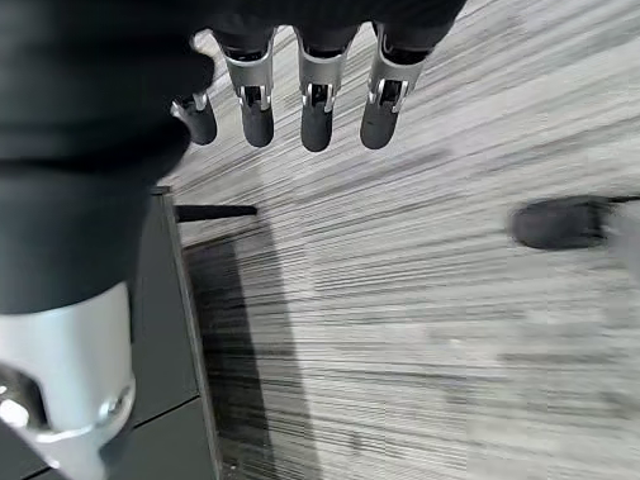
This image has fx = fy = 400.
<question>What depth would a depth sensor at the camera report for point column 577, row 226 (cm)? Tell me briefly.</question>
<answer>About 51.2 cm.</answer>
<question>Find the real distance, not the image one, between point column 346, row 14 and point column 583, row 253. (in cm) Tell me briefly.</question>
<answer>57.9 cm</answer>
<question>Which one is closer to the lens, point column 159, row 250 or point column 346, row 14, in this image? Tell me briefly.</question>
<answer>It looks like point column 346, row 14 is nearer.</answer>
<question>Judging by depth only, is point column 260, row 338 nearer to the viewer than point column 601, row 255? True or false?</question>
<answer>False</answer>
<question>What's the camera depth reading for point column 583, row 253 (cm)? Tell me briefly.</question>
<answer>Looks like 54.8 cm.</answer>
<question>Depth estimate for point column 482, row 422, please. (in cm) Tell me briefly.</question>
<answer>I'd estimate 65.2 cm.</answer>
